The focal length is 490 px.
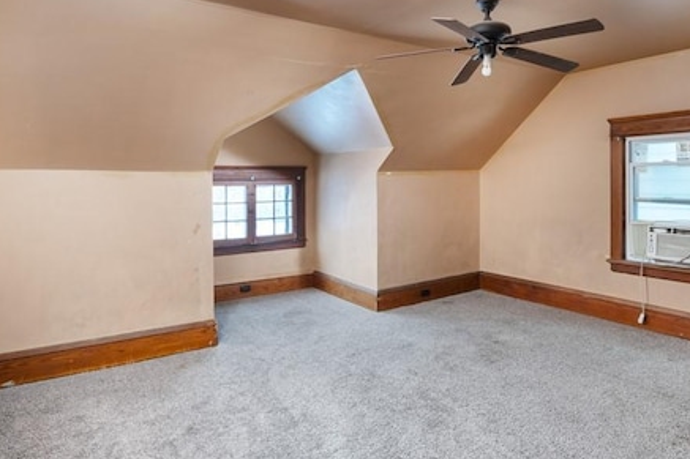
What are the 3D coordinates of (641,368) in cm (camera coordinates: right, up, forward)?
(230, -108, 359)

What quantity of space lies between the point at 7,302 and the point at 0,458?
138cm

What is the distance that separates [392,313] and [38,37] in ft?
12.7

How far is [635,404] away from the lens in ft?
9.96

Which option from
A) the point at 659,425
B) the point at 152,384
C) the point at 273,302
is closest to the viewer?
the point at 659,425

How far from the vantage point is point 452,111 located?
191 inches

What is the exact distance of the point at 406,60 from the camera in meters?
4.03

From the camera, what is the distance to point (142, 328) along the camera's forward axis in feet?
14.2

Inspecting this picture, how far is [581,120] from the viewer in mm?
4895

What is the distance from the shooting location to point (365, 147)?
5.49 m

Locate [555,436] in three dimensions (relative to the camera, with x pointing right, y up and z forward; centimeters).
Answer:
(122, -119, 275)

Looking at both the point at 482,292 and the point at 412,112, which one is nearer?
the point at 412,112

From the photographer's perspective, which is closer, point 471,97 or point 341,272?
point 471,97

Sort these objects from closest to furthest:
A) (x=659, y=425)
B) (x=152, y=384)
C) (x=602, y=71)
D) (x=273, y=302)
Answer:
1. (x=659, y=425)
2. (x=152, y=384)
3. (x=602, y=71)
4. (x=273, y=302)

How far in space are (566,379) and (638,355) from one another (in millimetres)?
879

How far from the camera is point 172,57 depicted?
3.40m

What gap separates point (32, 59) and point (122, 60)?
1.55ft

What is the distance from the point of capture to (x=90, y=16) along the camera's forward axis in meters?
2.98

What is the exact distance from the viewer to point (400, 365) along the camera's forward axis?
390 cm

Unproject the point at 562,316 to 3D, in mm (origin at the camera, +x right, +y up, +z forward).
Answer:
(2314, -919, 4978)

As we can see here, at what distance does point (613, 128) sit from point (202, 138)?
12.7 ft

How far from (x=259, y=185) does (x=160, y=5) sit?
3339 millimetres

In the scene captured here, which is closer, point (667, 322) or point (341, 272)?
point (667, 322)
